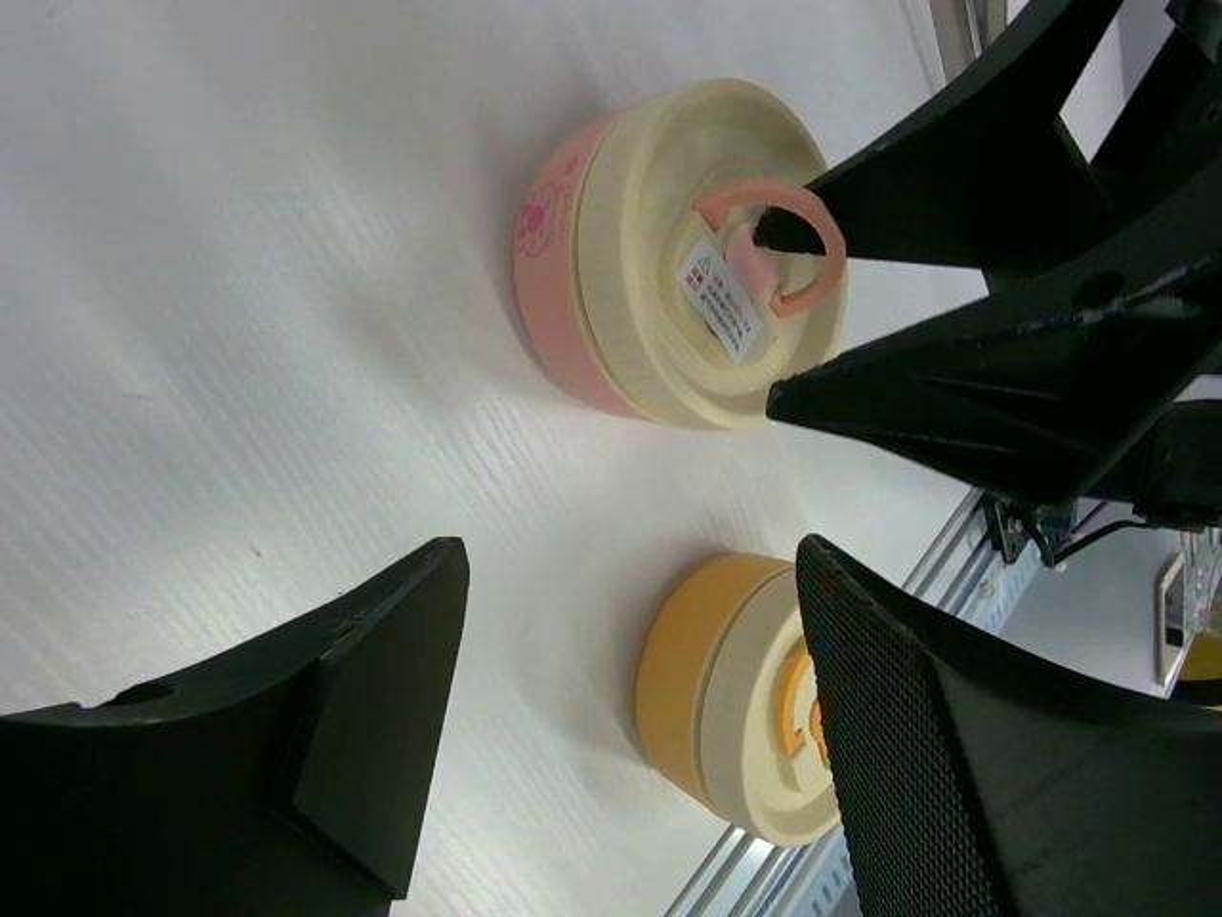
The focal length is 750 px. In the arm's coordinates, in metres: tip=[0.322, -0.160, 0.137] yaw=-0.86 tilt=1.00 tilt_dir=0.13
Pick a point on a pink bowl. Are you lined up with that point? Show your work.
Pink bowl: at (545, 247)
Where the gripper would land if lowered vertically: (388, 493)
Offset right in the picture: about 0.046 m
Offset up in the picture: about 0.081 m
Picture right, in the arm's axes = (cos(yaw), sin(yaw)) = (cos(-0.86), sin(-0.86)) = (0.652, -0.758)
Picture up, in the arm's axes = (-sin(yaw), cos(yaw)) = (0.758, 0.652)
Move = offset right * picture right + offset up * picture up = 0.046 * (0.652, -0.758) + 0.081 * (0.758, 0.652) = (0.091, 0.018) m
Goal = tip + move = (0.322, -0.160) + (0.091, 0.018) = (0.413, -0.142) m
Distance to move = sqrt(0.091^2 + 0.018^2) = 0.093 m
Lined up (within 0.02 m)? 0.093 >= 0.02, so no
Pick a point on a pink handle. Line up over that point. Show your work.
Pink handle: at (770, 191)
Where the gripper would land if lowered vertically: (388, 493)
Offset right in the picture: about 0.096 m
Offset up in the picture: about 0.096 m
Picture right, in the arm's axes = (cos(yaw), sin(yaw)) = (cos(-0.86), sin(-0.86)) = (0.652, -0.758)
Picture up, in the arm's axes = (-sin(yaw), cos(yaw)) = (0.758, 0.652)
Move = offset right * picture right + offset up * picture up = 0.096 * (0.652, -0.758) + 0.096 * (0.758, 0.652) = (0.135, -0.010) m
Goal = tip + move = (0.322, -0.160) + (0.135, -0.010) = (0.457, -0.170) m
Distance to move = sqrt(0.135^2 + (-0.010)^2) = 0.135 m
Lined up before moving (within 0.02 m)? 0.135 >= 0.02, so no
